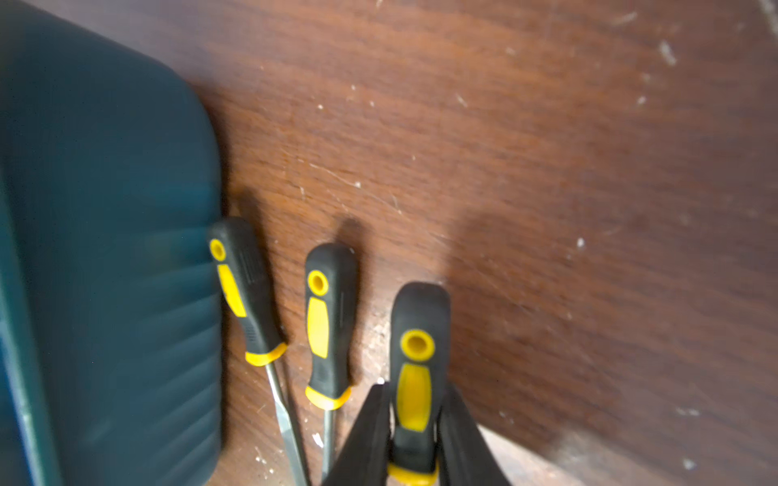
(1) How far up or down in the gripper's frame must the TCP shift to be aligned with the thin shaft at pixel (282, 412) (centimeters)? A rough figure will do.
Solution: The gripper's vertical error to the thin shaft at pixel (282, 412), expressed in its own frame, is 4 cm down.
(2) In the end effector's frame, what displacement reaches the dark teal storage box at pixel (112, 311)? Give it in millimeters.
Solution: The gripper should go 98 mm left, 31 mm up and 7 mm forward.
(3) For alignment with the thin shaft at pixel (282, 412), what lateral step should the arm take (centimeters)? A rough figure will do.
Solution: Approximately 6 cm left.
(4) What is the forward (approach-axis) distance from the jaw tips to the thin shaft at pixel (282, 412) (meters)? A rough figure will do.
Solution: Close to 0.02 m.
